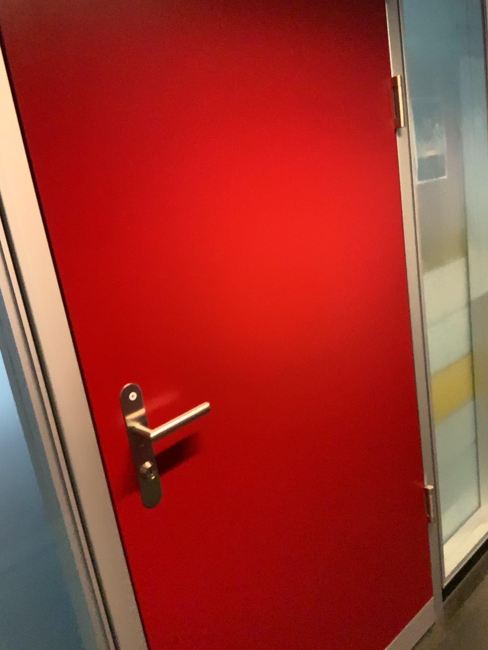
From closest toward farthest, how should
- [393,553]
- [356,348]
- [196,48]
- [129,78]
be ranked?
[129,78], [196,48], [356,348], [393,553]

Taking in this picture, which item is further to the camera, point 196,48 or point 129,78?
point 196,48

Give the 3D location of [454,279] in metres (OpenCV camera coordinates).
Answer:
(0.71, -0.13, 1.84)

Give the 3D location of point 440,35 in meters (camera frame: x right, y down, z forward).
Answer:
(0.61, -0.87, 1.69)

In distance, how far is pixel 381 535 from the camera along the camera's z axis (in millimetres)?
1506

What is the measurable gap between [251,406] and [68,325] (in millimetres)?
438

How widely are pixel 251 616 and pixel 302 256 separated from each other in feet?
2.61

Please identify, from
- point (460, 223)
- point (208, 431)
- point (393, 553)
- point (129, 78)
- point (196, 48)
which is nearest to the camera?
point (129, 78)

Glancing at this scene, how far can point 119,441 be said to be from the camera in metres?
0.93

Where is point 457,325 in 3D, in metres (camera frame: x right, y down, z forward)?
(0.74, 0.02, 1.87)

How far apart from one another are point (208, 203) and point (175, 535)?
2.06 ft

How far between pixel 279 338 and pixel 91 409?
44cm

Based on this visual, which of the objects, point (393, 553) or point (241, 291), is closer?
point (241, 291)

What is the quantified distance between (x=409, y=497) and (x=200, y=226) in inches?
42.1

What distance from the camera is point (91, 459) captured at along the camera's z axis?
89 centimetres

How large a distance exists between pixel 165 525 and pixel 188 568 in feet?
0.38

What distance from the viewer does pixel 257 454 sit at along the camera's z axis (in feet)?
3.78

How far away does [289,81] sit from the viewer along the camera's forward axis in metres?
1.12

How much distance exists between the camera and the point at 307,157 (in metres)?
1.18

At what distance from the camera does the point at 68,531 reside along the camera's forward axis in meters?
0.89

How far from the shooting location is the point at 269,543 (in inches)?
47.4

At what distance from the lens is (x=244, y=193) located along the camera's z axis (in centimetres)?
107

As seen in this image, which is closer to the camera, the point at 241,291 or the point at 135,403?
the point at 135,403
